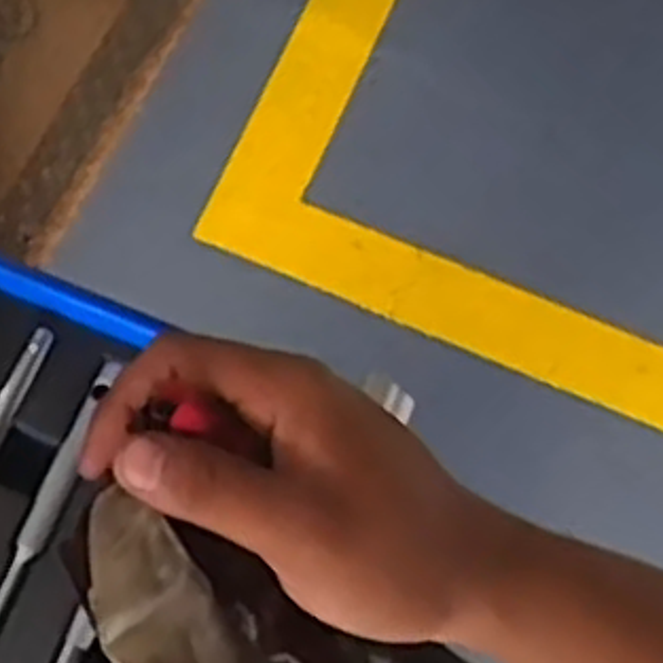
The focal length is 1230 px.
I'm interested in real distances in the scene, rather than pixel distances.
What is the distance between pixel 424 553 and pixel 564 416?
1.095m

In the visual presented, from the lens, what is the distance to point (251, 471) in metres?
0.371

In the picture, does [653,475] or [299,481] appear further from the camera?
[653,475]

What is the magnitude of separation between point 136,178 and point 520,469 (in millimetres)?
573

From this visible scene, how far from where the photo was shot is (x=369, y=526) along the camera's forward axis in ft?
1.222

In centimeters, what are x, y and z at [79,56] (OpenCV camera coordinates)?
(-31.7, -34.7, 152.2)

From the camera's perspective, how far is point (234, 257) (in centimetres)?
146.6

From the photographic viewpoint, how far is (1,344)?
489mm

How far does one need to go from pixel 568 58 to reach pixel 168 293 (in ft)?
1.921

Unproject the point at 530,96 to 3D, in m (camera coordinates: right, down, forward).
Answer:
(0.252, -0.301, 1.606)

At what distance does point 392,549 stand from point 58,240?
3.711ft

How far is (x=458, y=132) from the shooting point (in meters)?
1.630

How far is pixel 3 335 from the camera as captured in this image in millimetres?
490

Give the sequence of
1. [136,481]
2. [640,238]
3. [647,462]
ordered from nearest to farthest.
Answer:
1. [136,481]
2. [647,462]
3. [640,238]

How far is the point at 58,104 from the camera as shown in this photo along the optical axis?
1.494m

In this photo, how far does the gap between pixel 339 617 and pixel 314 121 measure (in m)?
1.253

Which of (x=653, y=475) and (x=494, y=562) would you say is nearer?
(x=494, y=562)

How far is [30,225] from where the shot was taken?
143.1 cm

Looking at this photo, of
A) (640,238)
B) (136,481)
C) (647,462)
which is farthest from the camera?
(640,238)

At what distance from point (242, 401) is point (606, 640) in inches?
5.38

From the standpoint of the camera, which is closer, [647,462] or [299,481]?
[299,481]

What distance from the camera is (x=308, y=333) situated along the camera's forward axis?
4.790ft

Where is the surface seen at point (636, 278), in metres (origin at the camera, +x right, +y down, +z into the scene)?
(0.402, -0.070, 1.681)
